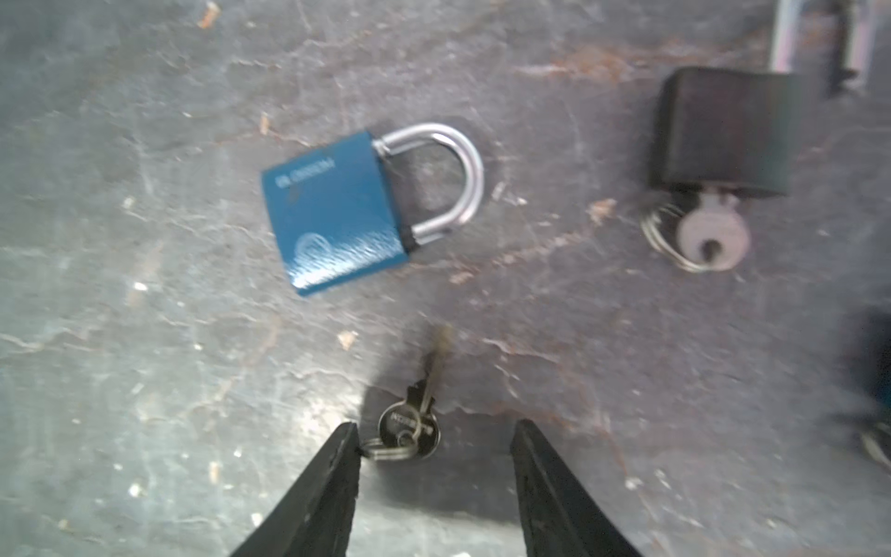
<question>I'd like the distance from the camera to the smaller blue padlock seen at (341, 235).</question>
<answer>8.8cm</answer>
